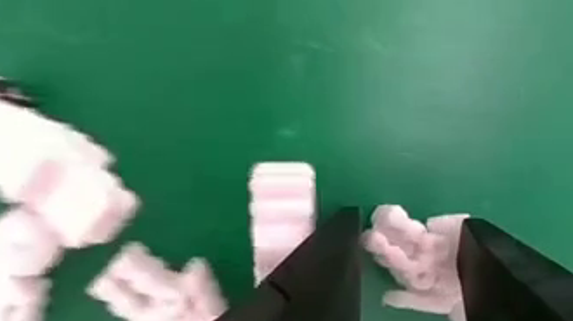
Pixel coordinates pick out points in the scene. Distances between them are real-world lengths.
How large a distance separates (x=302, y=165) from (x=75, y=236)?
4.1cm

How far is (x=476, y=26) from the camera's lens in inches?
4.22

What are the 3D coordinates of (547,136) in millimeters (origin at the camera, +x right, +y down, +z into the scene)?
(54, -5, 111)

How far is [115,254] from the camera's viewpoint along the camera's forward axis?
0.365 feet

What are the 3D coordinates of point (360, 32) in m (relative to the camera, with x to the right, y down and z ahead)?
(0.014, -0.025, 0.107)

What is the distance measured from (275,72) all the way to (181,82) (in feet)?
0.057

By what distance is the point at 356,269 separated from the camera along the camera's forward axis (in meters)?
0.092

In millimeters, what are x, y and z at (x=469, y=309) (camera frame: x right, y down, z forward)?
(32, 26, 94)

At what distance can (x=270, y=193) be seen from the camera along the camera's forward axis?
0.339ft

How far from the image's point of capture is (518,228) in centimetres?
11.4

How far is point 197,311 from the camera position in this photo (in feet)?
0.342

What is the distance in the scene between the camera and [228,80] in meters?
0.108

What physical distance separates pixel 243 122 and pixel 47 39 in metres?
0.037

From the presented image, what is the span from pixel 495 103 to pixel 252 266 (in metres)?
0.059

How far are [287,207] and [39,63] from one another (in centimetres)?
5.1

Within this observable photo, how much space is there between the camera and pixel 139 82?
0.107 metres

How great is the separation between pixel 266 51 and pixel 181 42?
1.6 cm

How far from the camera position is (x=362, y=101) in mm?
109
